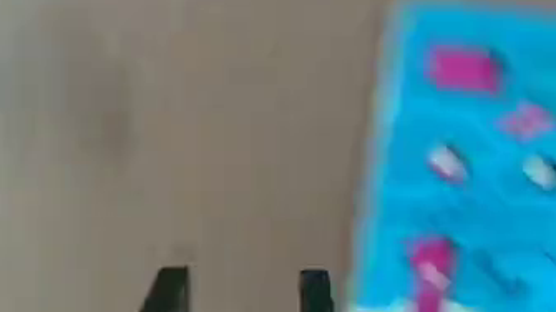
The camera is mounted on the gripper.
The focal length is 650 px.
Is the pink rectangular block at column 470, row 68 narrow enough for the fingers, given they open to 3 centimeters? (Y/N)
Y
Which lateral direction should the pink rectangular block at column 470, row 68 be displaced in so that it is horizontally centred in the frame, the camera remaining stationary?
left
